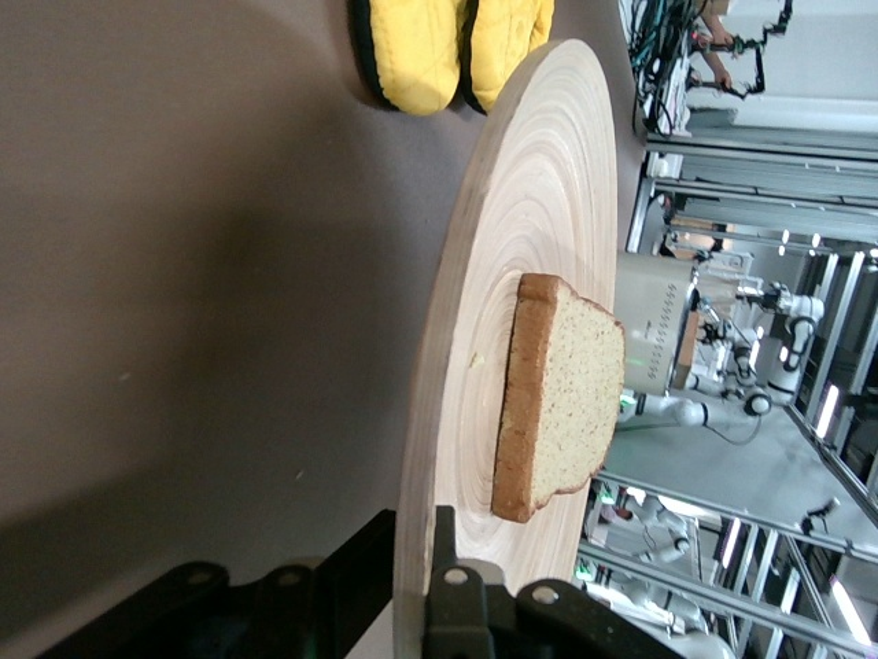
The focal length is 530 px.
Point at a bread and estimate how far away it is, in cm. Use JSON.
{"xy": [556, 398], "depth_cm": 22.5}
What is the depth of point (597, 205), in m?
0.27
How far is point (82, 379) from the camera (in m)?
0.15
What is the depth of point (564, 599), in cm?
10.8
